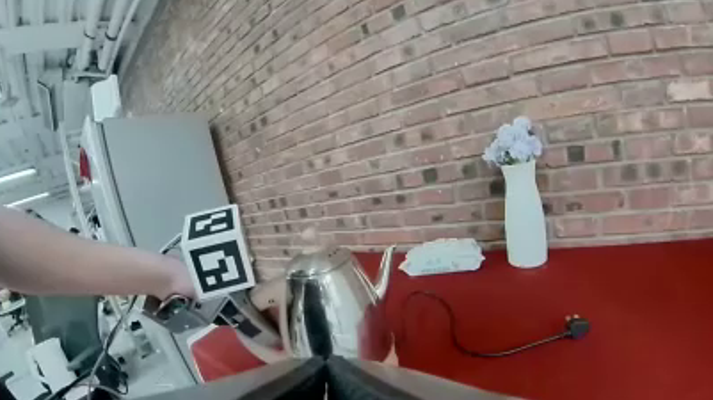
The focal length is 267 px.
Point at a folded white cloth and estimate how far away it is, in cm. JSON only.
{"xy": [444, 257], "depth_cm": 63.6}
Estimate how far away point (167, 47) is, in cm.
140.8
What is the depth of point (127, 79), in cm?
203.4
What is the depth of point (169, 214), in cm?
107.8
